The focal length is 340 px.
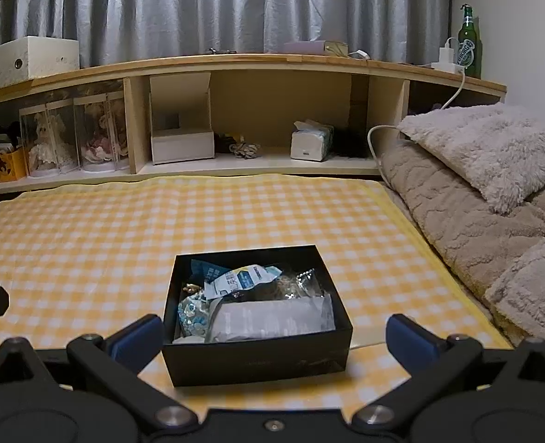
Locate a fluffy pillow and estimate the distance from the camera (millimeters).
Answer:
(497, 148), 541 millimeters

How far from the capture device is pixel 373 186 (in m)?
0.829

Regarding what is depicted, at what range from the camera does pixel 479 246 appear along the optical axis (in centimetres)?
48.3

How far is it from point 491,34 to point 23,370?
1.253 metres

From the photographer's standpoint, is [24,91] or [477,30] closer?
[24,91]

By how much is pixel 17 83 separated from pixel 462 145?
105.9 centimetres

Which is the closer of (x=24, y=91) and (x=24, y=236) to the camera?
(x=24, y=236)

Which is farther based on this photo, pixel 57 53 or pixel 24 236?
pixel 57 53

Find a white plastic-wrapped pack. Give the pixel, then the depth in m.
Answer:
(270,319), 0.362 m

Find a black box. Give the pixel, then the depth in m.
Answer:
(256, 357), 0.329 m

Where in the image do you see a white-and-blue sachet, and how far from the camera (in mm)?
[245, 277], 432 mm

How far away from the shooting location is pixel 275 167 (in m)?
0.873

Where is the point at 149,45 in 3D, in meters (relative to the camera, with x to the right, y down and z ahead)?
(-0.401, -0.576, 0.969)

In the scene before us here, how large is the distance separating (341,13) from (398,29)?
0.661ft

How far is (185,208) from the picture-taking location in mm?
719

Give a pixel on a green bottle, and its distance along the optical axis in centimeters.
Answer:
(469,42), 86.7 centimeters

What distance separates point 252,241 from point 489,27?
1.021 metres

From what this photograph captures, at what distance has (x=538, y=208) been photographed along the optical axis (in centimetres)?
47.9

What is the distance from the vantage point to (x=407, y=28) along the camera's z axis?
98.9cm

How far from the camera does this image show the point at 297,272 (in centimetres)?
49.4

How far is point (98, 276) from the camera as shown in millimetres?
509

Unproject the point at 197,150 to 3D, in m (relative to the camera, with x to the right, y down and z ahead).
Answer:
(-0.205, -0.197, 0.921)

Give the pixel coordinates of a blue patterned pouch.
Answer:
(191,318)
